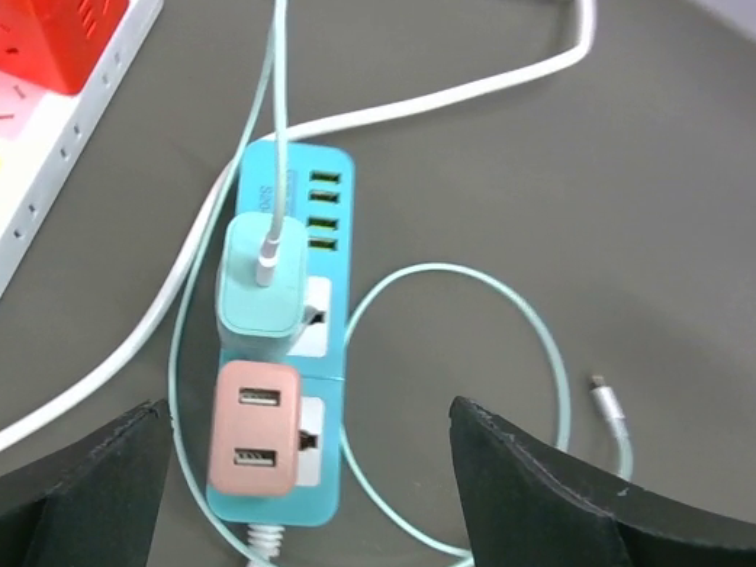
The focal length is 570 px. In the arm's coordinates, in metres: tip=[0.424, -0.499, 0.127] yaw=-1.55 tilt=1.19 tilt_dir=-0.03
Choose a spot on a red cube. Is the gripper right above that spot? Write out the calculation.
Red cube: pixel (29, 35)
Where the gripper would land: (299, 427)
Gap right in the image ≈ -0.102 m
Gap up in the image ≈ 0.145 m
Image right, in the arm's axes = (cos(yaw), sin(yaw)) = (cos(-1.55), sin(-1.55)) = (0.021, -1.000)
Image up, in the arm's axes = (-sin(yaw), cos(yaw)) = (1.000, 0.021)
Move = gap right · image right + gap up · image up = -0.102 · (0.021, -1.000) + 0.145 · (1.000, 0.021) = (0.143, 0.105) m
New position = tip + move = (0.424, -0.499) + (0.143, 0.105) = (0.567, -0.394) m
Length of the move = √(0.143² + 0.105²) = 0.177 m
Lined up (within 0.02 m)? 0.177 ≥ 0.02, so no
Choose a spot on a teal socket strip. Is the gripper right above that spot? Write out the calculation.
Teal socket strip: pixel (276, 509)
Where the gripper would land: (299, 427)
Gap right in the image ≈ -0.004 m
Gap up in the image ≈ -0.022 m
Image right, in the arm's axes = (cos(yaw), sin(yaw)) = (cos(-1.55), sin(-1.55)) = (0.021, -1.000)
Image up, in the arm's axes = (-sin(yaw), cos(yaw)) = (1.000, 0.021)
Move = gap right · image right + gap up · image up = -0.004 · (0.021, -1.000) + (-0.022) · (1.000, 0.021) = (-0.022, 0.004) m
New position = tip + move = (0.424, -0.499) + (-0.022, 0.004) = (0.402, -0.495) m
Length of the move = √((-0.022)² + 0.004²) = 0.022 m
Lined up (within 0.02 m)? 0.022 ≥ 0.02, so no
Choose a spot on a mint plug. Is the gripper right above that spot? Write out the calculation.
Mint plug: pixel (261, 273)
Where the gripper would land: (299, 427)
Gap right in the image ≈ -0.013 m
Gap up in the image ≈ 0.047 m
Image right, in the arm's axes = (cos(yaw), sin(yaw)) = (cos(-1.55), sin(-1.55)) = (0.021, -1.000)
Image up, in the arm's axes = (-sin(yaw), cos(yaw)) = (1.000, 0.021)
Move = gap right · image right + gap up · image up = -0.013 · (0.021, -1.000) + 0.047 · (1.000, 0.021) = (0.047, 0.014) m
New position = tip + move = (0.424, -0.499) + (0.047, 0.014) = (0.471, -0.485) m
Length of the move = √(0.047² + 0.014²) = 0.049 m
Lined up (within 0.02 m)? 0.049 ≥ 0.02, so no
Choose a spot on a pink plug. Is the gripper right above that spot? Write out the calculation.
Pink plug: pixel (254, 427)
Where the gripper would land: (299, 427)
Gap right in the image ≈ -0.014 m
Gap up in the image ≈ 0.000 m
Image right, in the arm's axes = (cos(yaw), sin(yaw)) = (cos(-1.55), sin(-1.55)) = (0.021, -1.000)
Image up, in the arm's axes = (-sin(yaw), cos(yaw)) = (1.000, 0.021)
Move = gap right · image right + gap up · image up = -0.014 · (0.021, -1.000) + 0.000 · (1.000, 0.021) = (0.000, 0.014) m
New position = tip + move = (0.424, -0.499) + (0.000, 0.014) = (0.424, -0.485) m
Length of the move = √(0.000² + 0.014²) = 0.014 m
Lined up (within 0.02 m)? 0.014 < 0.02, so yes
